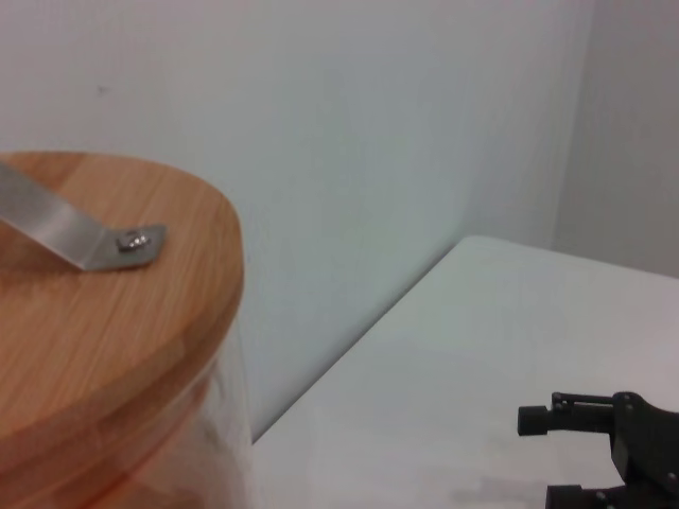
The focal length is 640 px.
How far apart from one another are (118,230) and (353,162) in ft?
1.343

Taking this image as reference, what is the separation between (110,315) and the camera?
12.0cm

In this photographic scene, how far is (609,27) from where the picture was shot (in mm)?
1014

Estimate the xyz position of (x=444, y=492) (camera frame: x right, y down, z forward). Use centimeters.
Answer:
(7.7, 16.4, 45.2)

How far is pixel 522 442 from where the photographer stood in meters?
0.495

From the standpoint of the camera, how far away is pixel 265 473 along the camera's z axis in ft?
1.526

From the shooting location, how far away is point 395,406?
1.733 feet

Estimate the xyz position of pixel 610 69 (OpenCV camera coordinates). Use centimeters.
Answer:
(44.2, -30.0, 103.9)

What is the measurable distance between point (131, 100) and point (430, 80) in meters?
0.360

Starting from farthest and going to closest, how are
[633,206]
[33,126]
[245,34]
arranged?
[633,206] → [245,34] → [33,126]

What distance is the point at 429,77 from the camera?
23.98 inches

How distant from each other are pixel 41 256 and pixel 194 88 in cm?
23.4

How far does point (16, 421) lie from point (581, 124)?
1.135 meters

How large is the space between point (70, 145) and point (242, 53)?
4.73 inches

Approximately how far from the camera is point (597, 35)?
40.47 inches

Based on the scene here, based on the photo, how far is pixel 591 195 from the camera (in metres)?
1.144

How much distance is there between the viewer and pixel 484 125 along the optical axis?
0.775 meters

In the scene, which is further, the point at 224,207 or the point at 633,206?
the point at 633,206

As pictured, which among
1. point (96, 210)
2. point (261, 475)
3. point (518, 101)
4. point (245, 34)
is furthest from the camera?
point (518, 101)

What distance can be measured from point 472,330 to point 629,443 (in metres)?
0.274

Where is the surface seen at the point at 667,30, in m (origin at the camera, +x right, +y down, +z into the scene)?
(0.499, -0.339, 0.971)

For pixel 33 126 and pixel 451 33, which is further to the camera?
pixel 451 33
